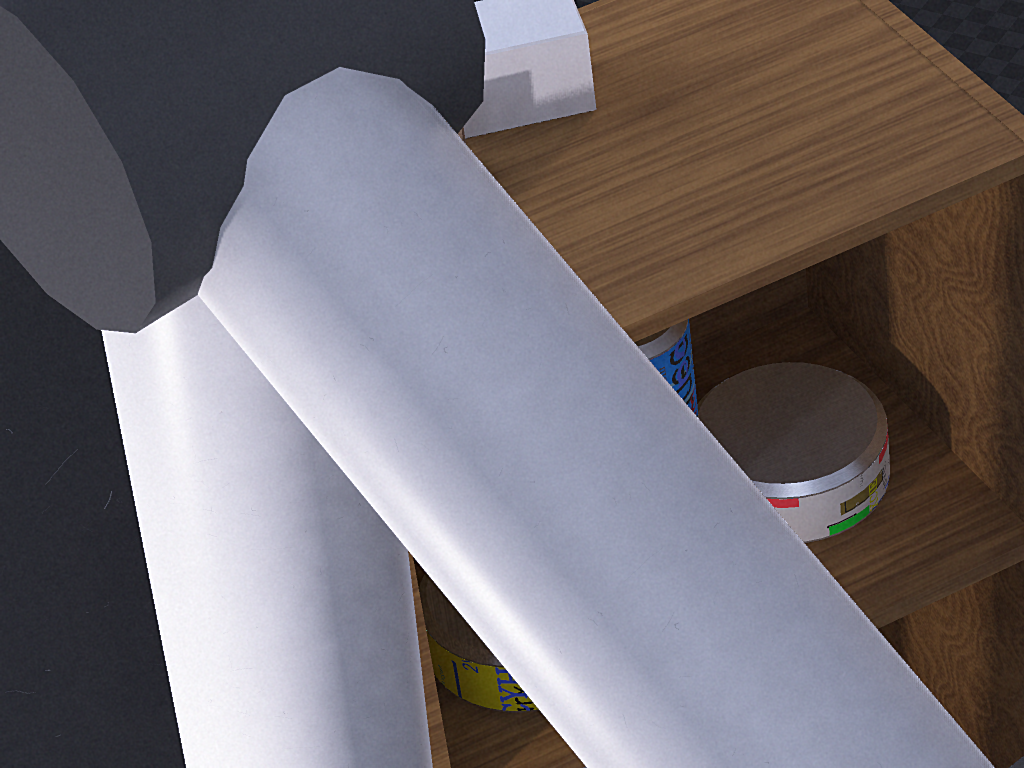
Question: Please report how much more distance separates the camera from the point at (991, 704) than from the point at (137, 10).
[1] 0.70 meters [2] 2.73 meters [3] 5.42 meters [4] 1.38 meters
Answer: [1]

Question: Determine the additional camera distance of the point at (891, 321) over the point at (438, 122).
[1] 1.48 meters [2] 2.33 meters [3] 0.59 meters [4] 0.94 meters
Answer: [3]

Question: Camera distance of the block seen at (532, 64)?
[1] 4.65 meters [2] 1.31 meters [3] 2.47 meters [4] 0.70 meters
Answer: [2]

